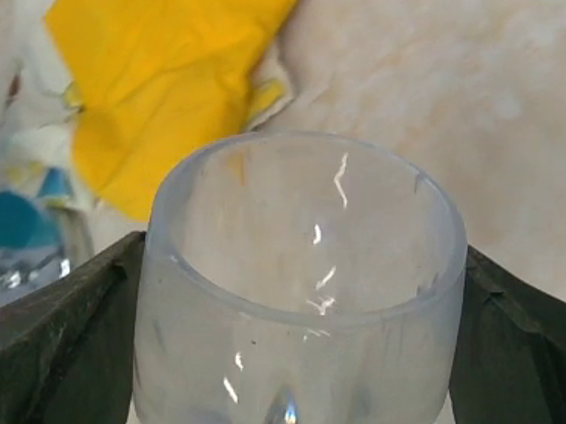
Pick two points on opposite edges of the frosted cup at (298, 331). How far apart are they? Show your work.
Physical size ≈ 6.5 cm
Edges: (138, 320), (454, 343)
Size in the image = √((454 − 138)² + (343 − 320)²) = 317 px
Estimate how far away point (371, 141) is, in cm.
33.0
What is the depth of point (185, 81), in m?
0.342
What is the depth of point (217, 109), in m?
0.327
